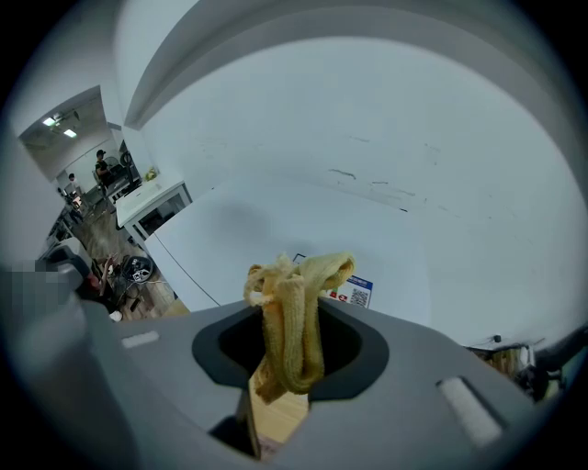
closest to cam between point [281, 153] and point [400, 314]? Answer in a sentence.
Point [281, 153] and point [400, 314] differ in depth, and the closer of them is point [400, 314].
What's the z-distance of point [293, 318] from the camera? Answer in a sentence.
The estimated depth of point [293, 318] from the camera is 7.2 cm.
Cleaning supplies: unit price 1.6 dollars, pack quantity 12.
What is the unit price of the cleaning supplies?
1.6 dollars
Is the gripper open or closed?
The gripper is closed on a yellow cloth.
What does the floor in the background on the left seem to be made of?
Wood or wood-look planks
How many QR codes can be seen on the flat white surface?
There is one QR code.
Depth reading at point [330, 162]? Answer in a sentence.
From where the picture was taken, point [330, 162] is about 36.1 cm away.
